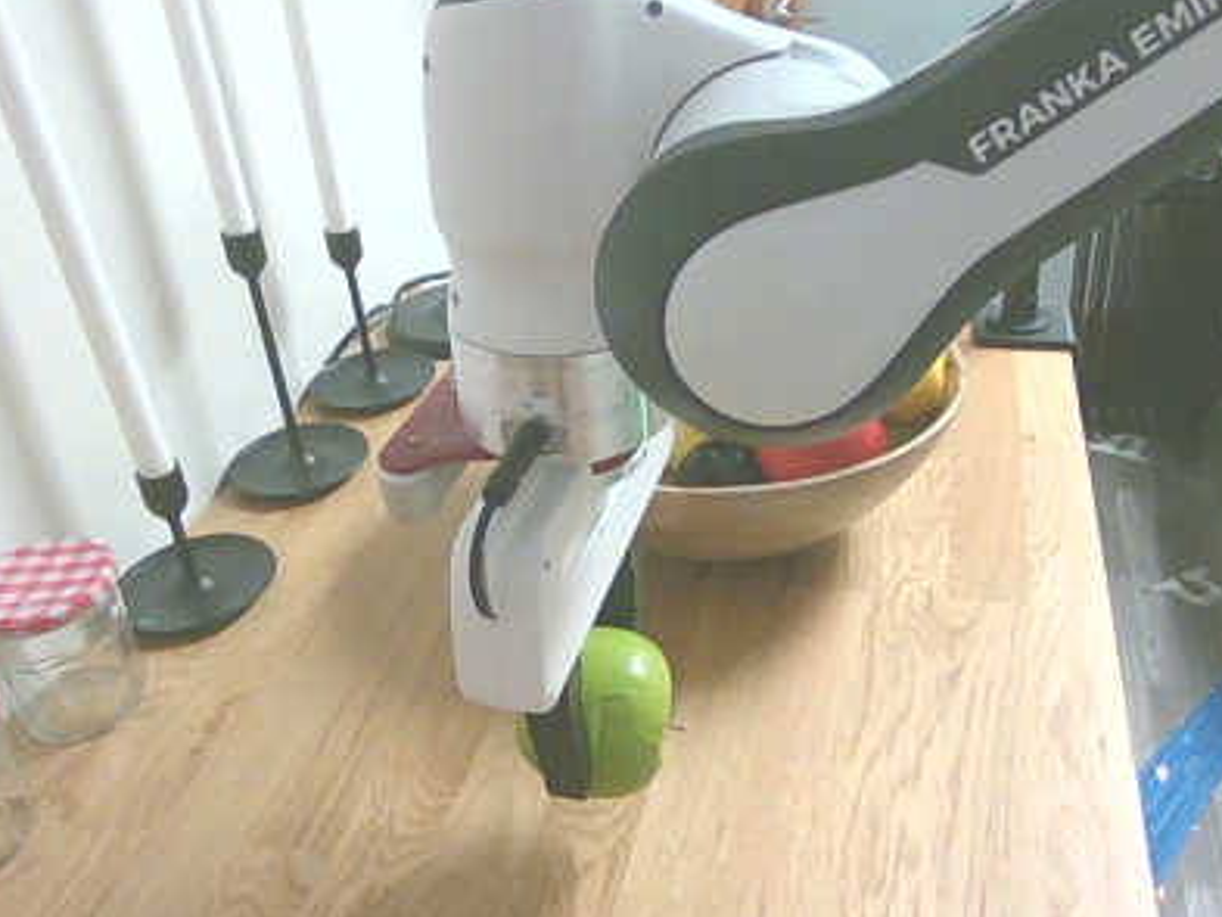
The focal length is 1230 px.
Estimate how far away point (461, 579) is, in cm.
43.8
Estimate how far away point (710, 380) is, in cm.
34.5
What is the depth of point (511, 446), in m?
0.45
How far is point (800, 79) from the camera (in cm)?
39.2
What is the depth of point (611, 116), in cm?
41.1
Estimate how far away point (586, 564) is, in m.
0.49
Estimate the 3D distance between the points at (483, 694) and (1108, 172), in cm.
28.0
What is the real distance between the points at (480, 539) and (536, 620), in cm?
3.9
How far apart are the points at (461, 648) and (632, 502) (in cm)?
12.5
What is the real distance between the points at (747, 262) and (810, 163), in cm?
3.1
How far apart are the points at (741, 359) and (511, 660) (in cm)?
16.7
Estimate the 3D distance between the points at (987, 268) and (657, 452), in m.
0.27
